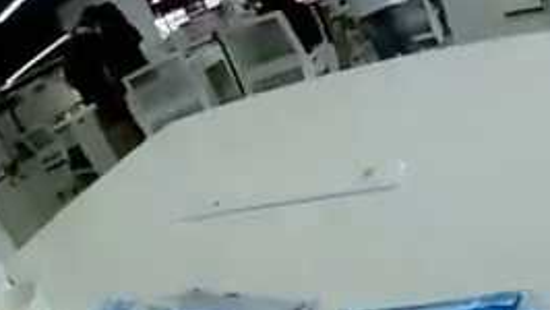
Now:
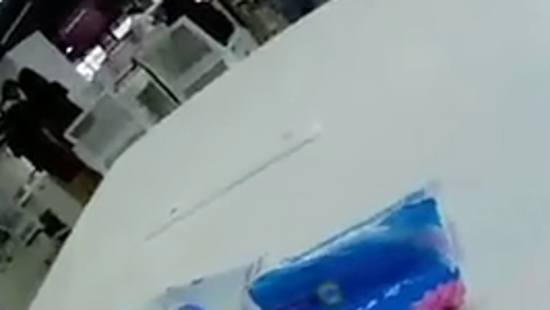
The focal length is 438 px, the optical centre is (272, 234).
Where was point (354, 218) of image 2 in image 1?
[430, 293]
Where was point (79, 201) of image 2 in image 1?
[115, 151]
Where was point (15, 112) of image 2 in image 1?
[83, 40]
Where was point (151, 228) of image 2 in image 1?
[189, 211]
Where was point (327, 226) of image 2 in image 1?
[395, 290]
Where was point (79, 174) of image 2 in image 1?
[122, 124]
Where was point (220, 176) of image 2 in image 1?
[281, 186]
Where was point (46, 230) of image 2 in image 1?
[70, 163]
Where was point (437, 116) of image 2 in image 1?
[539, 217]
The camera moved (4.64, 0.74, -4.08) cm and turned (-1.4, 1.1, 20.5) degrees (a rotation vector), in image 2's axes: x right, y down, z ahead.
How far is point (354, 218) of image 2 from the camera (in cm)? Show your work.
Same point in image 1: (430, 293)
Lens distortion: too large to triangulate
Depth ≈ 33.3 cm
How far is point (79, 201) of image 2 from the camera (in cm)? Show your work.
Same point in image 1: (115, 151)
Lens distortion: too large to triangulate
Depth ≈ 403.3 cm
